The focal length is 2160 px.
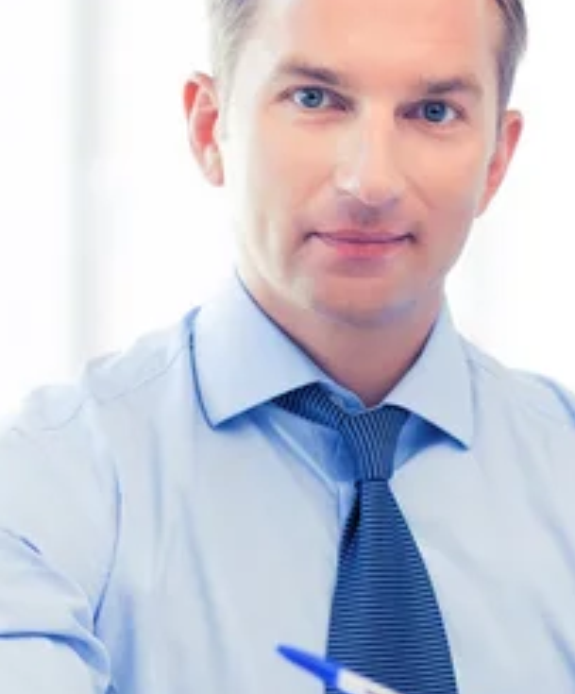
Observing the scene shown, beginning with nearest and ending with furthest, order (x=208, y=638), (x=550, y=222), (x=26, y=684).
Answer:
(x=26, y=684), (x=208, y=638), (x=550, y=222)

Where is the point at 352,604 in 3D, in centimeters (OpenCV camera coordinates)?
(4, 17, 146)

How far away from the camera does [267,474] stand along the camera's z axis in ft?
5.21

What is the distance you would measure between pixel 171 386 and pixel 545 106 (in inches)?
89.4

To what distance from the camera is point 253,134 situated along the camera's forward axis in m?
1.56

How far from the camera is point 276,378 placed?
161cm

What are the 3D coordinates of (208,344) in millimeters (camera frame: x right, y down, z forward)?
(-60, -2, 1647)

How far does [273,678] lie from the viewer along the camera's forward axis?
152cm

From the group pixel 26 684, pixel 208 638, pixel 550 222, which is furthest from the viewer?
pixel 550 222

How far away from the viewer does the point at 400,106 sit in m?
1.54

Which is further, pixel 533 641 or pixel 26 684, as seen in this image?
pixel 533 641

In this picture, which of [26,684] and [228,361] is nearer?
[26,684]

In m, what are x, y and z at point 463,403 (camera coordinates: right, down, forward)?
(0.14, 0.04, 1.67)

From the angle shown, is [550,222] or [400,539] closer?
[400,539]

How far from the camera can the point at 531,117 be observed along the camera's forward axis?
379 centimetres

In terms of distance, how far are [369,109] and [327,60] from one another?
5 centimetres

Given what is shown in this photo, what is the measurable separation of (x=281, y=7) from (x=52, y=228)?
5.83ft

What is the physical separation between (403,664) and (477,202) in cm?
37

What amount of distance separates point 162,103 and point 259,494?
1907mm

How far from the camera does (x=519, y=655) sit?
1.60 meters

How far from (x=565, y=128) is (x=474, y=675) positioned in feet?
7.56

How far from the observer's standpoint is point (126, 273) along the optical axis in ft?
11.1

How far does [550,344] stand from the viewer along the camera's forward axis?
12.2ft
